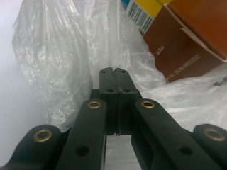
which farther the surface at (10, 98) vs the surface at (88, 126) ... the surface at (10, 98)
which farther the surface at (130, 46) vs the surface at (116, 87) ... the surface at (130, 46)
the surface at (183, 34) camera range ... 0.10 m
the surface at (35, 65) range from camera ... 0.10 m
